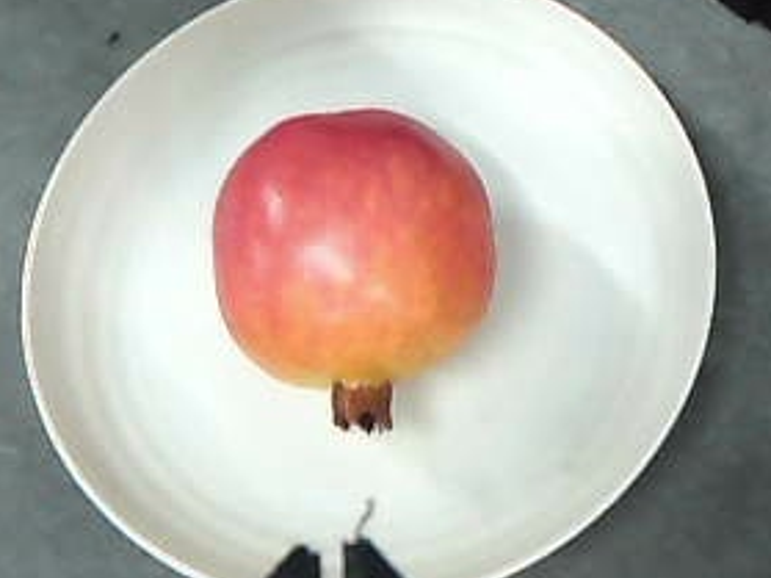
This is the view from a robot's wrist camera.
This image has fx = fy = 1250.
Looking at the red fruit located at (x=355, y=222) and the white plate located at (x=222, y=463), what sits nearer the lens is the red fruit.
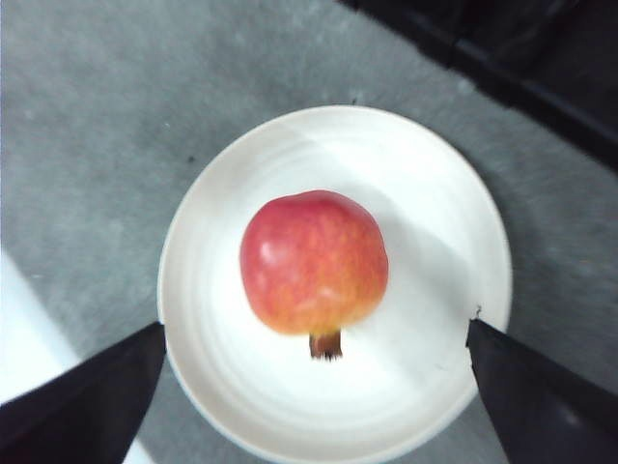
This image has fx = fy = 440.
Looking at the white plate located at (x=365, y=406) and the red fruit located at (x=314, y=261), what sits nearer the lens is the red fruit.
